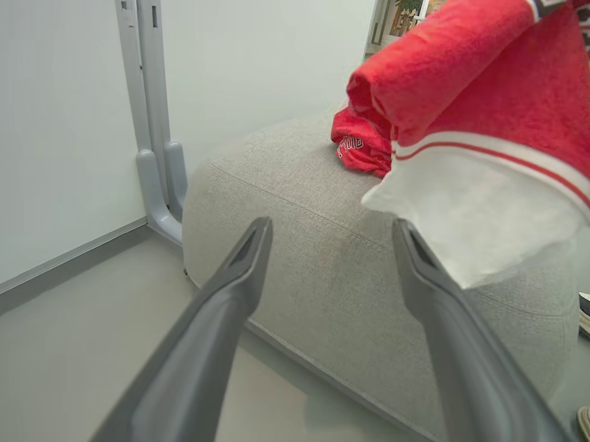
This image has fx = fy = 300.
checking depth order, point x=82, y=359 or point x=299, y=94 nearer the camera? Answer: point x=82, y=359
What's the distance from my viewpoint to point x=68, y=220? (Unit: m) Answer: 0.572 metres
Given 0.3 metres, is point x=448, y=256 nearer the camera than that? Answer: yep
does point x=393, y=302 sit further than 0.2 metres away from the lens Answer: yep
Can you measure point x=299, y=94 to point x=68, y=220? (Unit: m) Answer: 0.734 metres
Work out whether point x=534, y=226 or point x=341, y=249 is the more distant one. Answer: point x=341, y=249
